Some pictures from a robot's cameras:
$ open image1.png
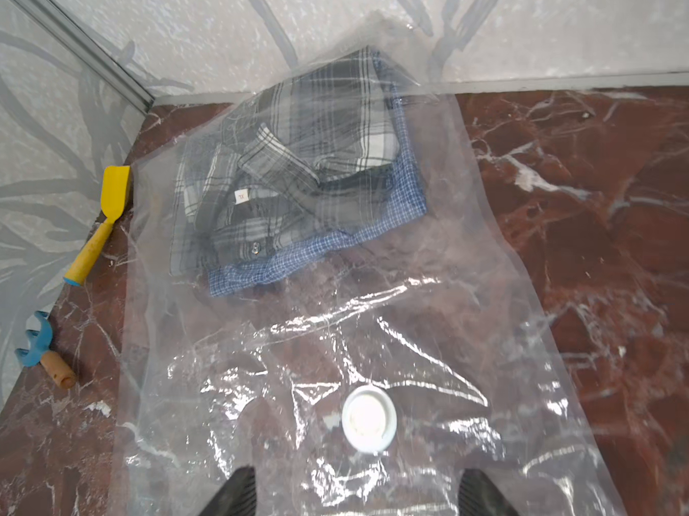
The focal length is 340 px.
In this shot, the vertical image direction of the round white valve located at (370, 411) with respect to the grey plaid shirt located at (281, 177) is down.
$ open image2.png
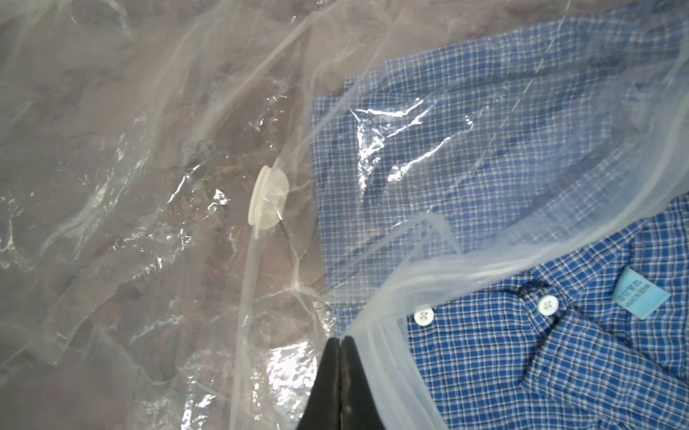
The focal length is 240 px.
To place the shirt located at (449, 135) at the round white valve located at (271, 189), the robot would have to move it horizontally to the left in the image.
